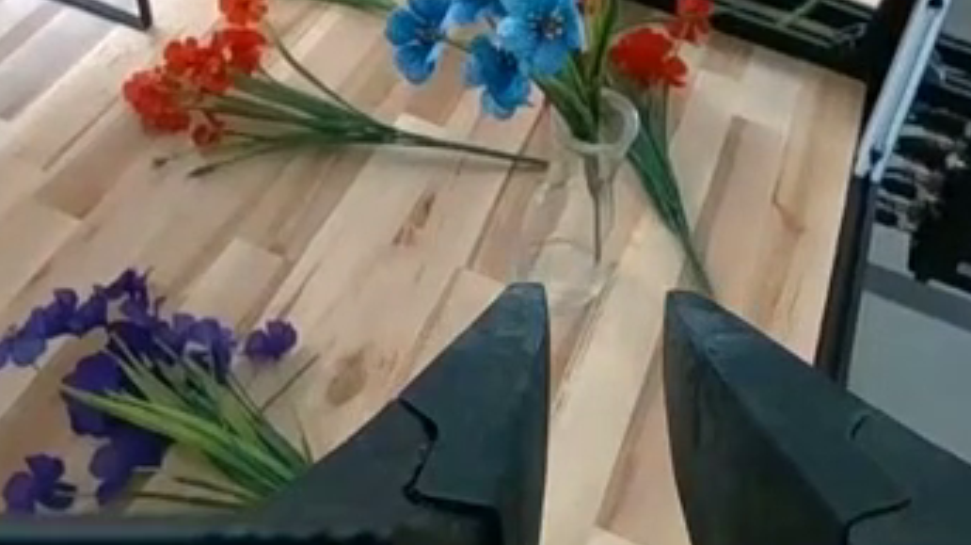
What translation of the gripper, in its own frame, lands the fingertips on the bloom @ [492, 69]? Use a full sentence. In the gripper's frame, the offset from the fingertips to the bloom @ [492, 69] is 26mm left, 20mm down and 225mm forward.
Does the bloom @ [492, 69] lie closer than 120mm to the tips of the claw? No
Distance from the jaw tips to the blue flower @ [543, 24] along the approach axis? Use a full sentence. The remaining forward travel before the fingers are even with the blue flower @ [543, 24] is 211mm.
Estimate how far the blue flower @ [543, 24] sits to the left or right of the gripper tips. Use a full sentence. Seen from the wrist camera, the blue flower @ [543, 24] is offset from the fingertips by 8mm left.
